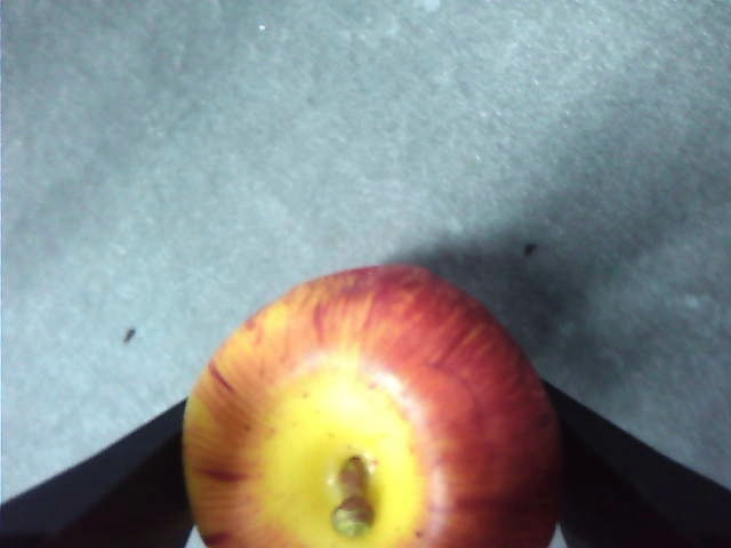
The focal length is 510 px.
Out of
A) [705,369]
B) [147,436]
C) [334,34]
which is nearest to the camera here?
[147,436]

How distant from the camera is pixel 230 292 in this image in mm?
152

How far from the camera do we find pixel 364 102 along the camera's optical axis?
0.483 feet

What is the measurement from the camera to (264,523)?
78mm

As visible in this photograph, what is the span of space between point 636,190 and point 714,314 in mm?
36

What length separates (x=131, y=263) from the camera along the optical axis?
0.519 feet

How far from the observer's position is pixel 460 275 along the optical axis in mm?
140

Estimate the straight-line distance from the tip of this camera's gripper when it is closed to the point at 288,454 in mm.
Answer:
47

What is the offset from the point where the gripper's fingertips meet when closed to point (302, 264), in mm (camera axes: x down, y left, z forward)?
(-32, 22, 25)

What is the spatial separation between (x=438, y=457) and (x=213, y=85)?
0.428 ft

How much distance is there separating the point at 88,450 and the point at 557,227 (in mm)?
152

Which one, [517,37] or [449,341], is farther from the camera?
[517,37]

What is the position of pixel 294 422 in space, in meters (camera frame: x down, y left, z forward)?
(0.023, 0.012, 0.078)

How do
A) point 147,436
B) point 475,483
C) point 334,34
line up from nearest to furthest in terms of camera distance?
point 475,483 → point 147,436 → point 334,34

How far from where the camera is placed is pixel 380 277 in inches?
3.38

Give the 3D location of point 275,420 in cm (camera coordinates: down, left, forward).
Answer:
(2.2, 1.5, 7.8)

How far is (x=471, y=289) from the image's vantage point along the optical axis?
0.458 feet

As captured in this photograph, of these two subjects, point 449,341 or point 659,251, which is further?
point 659,251

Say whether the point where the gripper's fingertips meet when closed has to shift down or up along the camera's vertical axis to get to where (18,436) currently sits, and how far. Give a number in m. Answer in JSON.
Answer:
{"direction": "down", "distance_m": 0.022}

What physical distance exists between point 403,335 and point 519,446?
0.077 feet

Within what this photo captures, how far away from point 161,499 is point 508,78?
129 millimetres

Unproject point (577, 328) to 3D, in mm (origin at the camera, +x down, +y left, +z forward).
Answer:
(15, -53, 134)

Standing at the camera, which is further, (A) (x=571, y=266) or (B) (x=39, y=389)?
(B) (x=39, y=389)

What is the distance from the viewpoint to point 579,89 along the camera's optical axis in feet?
0.450

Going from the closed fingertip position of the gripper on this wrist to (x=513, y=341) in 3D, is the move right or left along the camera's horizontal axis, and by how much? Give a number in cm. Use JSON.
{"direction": "right", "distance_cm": 2.3}

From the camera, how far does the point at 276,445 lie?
0.256 ft
